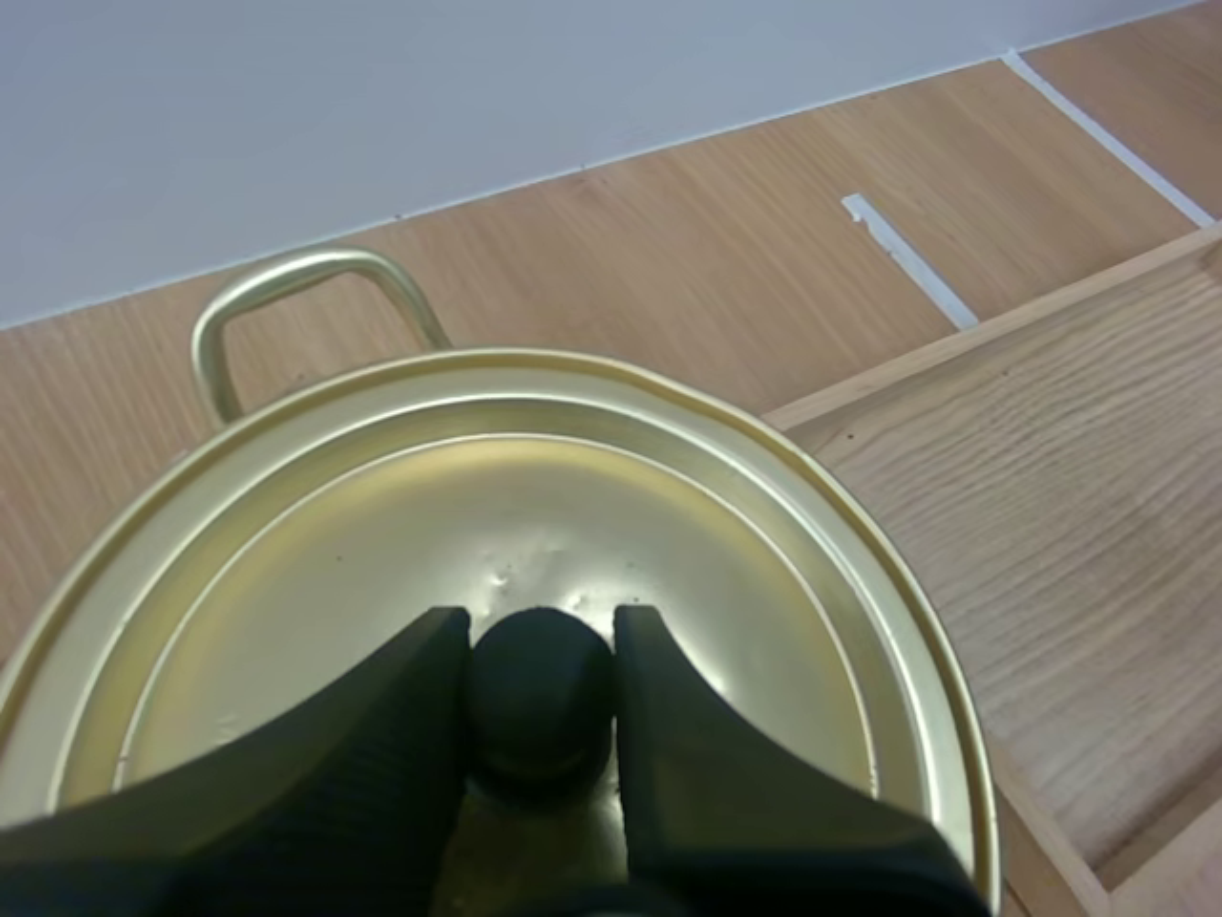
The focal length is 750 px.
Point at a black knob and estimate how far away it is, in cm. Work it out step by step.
Position in the image: (543, 684)
Edge pixels: (541, 608), (541, 803)
Size in the image = 803 - 608 = 195 px
Actual size ~ 2.9 cm
Depth = focal length * actual size / size in the image = 750 * 2.9 / 195 = 11.2 cm
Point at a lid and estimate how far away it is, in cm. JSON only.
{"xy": [344, 554], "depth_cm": 13.8}
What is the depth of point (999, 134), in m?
0.35
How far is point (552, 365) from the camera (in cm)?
14.8
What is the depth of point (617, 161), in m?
0.30
